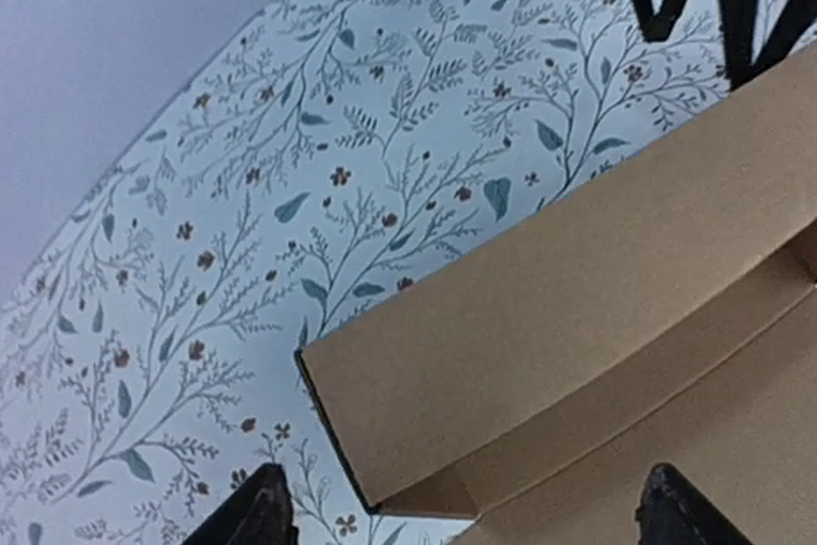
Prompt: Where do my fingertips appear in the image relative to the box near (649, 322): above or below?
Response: below

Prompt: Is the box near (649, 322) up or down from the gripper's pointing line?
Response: down

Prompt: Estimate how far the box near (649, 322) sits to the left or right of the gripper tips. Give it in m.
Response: 0.054 right

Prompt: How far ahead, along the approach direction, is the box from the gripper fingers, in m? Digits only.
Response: 0.075

